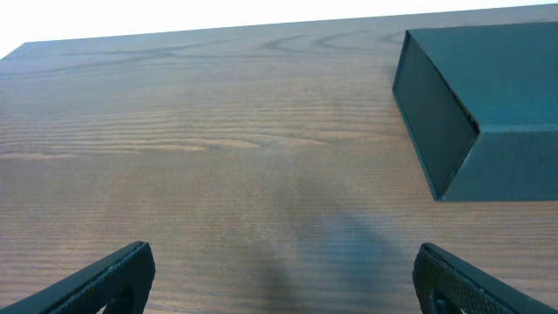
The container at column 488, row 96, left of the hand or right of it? The answer is right.
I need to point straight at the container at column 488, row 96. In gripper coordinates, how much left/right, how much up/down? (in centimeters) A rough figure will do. Move the gripper 16 cm to the right and 2 cm up.
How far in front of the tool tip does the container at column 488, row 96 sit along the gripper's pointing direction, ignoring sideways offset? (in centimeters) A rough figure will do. Roughly 14 cm.
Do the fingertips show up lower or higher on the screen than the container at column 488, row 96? In the 2D image, the fingertips appear lower than the container at column 488, row 96.
